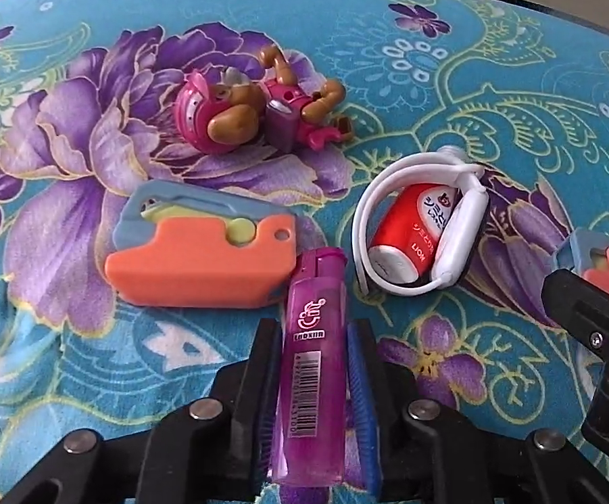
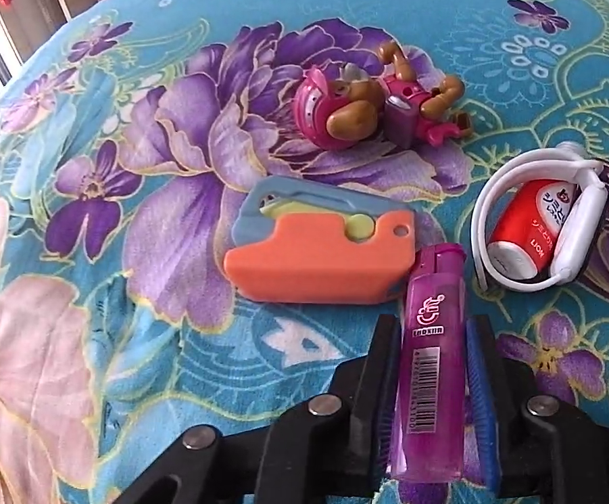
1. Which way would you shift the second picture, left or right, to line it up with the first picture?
left
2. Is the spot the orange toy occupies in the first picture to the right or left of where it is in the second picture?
left
